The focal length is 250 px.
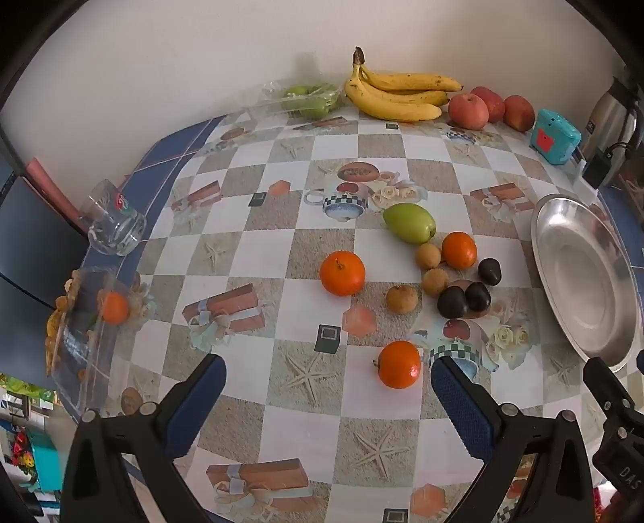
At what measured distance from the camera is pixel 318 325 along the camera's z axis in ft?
0.715

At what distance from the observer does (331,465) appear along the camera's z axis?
0.163 metres

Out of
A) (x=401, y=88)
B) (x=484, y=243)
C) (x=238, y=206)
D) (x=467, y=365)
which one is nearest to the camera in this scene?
(x=467, y=365)

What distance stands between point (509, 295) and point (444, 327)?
0.277 feet

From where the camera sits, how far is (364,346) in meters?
0.204

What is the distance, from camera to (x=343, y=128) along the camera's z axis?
34.0 centimetres

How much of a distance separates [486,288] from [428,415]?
0.400ft

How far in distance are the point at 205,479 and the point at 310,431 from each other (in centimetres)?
12.6

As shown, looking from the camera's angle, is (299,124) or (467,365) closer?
(467,365)

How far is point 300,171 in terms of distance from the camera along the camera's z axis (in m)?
0.309

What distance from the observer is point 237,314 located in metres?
0.235

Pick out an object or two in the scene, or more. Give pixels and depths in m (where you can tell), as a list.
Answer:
- clear tray [81, 342]
- orange [399, 364]: 0.164 m
- glass mug [113, 225]

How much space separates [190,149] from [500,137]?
0.611m

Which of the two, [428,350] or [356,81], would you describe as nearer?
[428,350]

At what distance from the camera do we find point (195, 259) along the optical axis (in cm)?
27.5

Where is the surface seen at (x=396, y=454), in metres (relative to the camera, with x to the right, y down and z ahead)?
(0.057, 0.139, 0.160)

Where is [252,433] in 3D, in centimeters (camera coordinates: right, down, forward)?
(-6.5, 13.3, 18.3)

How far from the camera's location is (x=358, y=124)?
34.2cm
